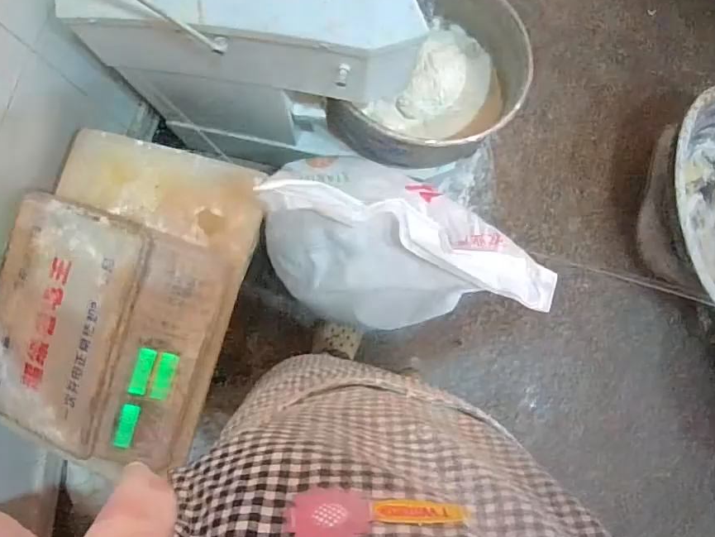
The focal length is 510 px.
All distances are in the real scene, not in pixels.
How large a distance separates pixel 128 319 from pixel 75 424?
0.16 metres

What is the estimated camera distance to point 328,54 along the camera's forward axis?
22.92 inches

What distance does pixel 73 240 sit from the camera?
0.60m

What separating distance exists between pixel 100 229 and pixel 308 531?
0.54 metres

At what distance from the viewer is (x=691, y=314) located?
1.28 m

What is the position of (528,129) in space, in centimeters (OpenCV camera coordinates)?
(48.6, -39.1, 134.3)

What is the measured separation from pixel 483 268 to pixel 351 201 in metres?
0.21

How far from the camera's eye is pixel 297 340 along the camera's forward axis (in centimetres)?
123.3

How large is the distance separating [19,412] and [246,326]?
0.69m

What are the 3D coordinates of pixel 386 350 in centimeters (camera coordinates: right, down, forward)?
(7.3, 20.3, 126.1)

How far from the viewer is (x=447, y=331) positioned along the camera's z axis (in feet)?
4.23

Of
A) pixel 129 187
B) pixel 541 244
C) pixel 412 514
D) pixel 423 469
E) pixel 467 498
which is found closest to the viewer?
pixel 412 514

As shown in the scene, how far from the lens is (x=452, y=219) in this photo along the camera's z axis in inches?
30.19

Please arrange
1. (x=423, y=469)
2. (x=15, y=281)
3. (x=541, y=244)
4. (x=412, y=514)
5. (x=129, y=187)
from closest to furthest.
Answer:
(x=412, y=514) → (x=423, y=469) → (x=15, y=281) → (x=129, y=187) → (x=541, y=244)

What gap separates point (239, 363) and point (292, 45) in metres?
0.90

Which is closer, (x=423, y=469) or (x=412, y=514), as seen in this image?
(x=412, y=514)

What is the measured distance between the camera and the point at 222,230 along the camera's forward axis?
28.50 inches

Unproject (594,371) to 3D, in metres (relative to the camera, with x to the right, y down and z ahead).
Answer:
(0.665, 0.282, 1.293)

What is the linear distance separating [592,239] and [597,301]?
17.3cm

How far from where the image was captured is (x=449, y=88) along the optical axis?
3.084 feet

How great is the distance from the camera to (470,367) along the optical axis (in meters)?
1.28

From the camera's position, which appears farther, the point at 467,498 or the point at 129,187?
the point at 129,187
